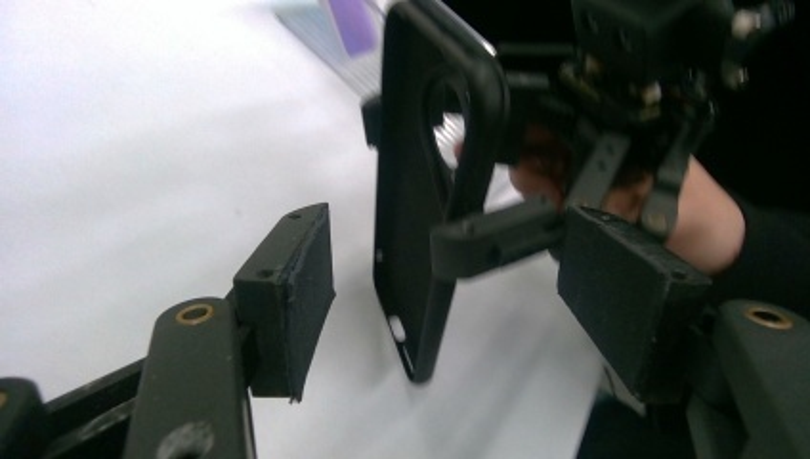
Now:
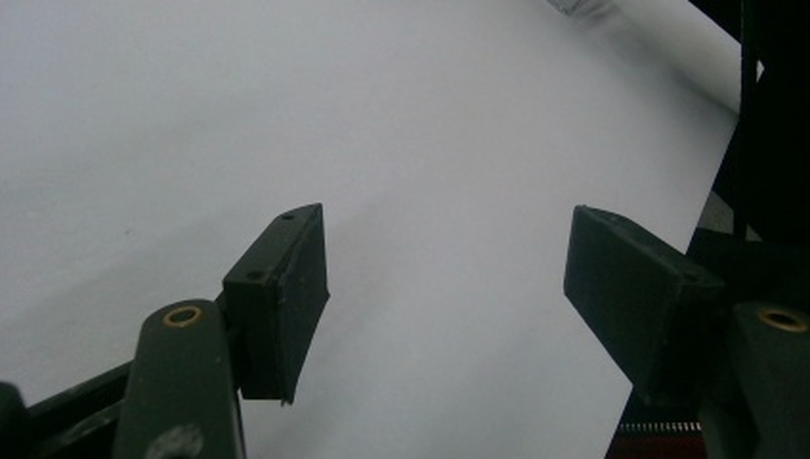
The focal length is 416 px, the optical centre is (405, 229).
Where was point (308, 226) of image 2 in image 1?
on the gripper
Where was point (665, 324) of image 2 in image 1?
on the gripper
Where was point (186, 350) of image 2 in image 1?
on the gripper
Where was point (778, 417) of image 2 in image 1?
on the gripper
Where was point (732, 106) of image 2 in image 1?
hidden
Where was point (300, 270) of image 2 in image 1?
on the gripper
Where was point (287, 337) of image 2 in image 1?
on the gripper
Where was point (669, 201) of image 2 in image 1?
[555, 392]
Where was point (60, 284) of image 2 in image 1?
out of view
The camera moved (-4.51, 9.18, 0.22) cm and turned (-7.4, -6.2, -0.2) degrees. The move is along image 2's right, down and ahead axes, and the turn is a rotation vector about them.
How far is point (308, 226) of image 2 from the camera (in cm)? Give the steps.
In image 1: it moves with the camera, so can't triangulate
Depth ~ 9.3 cm
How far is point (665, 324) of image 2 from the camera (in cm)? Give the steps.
In image 1: it moves with the camera, so can't triangulate
Depth ~ 7.4 cm
